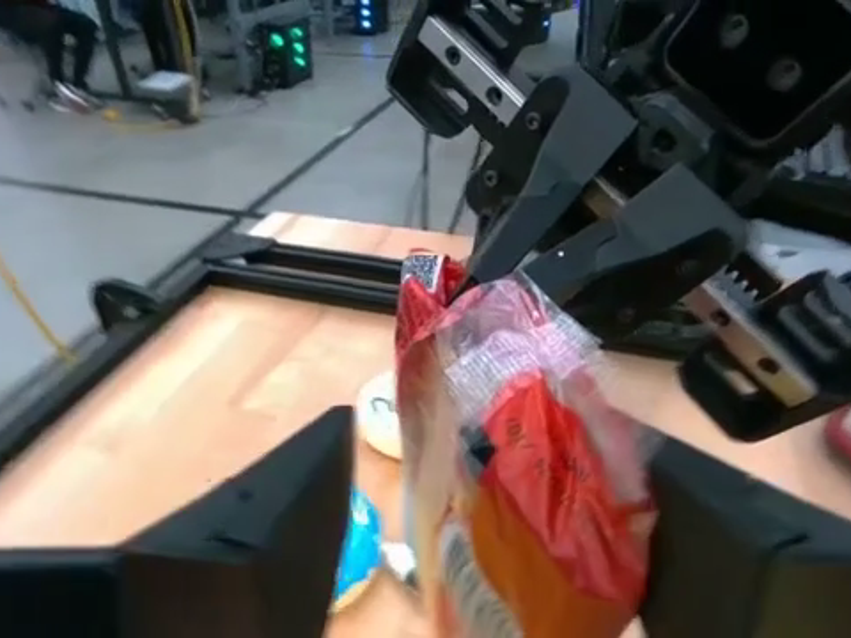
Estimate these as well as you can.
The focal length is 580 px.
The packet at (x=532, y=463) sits 2.6 centimeters from the gripper's fingertips.
